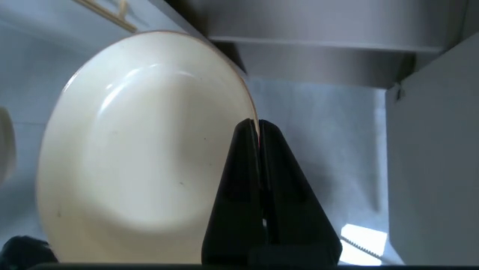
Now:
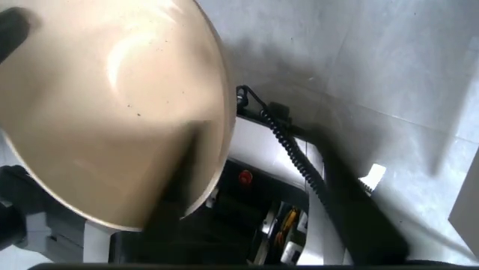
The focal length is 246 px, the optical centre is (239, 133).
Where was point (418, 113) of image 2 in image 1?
[351, 163]
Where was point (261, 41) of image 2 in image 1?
hidden
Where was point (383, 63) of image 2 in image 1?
[317, 130]
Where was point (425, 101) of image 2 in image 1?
[352, 154]
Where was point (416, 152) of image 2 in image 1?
[359, 194]
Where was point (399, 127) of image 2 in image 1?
[340, 175]
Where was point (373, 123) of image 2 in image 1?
[322, 175]
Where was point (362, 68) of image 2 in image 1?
[304, 136]
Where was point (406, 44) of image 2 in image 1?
[328, 116]
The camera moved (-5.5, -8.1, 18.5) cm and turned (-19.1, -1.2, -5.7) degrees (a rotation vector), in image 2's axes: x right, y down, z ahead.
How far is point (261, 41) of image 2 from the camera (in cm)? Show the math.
In image 1: hidden, so can't triangulate
Depth ≈ 65.6 cm
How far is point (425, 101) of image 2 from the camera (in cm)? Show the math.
In image 1: (352, 154)
Lens distortion: small
With the camera's turn undone = (352, 154) rotated by (19.1, 1.2, 5.7) degrees = (362, 83)
Parallax in x = 362 - 425 = -63 px
Pixels from centre = 362 - 239 = 123 px
Depth = (focal length * move right - pixels from centre * move ahead) / parallax = (246 * (-5.5) - 123 * 18.5) / (-63) = (-1353 - 2275.5) / (-63) = -3628.5 / (-63) = 57.6 cm
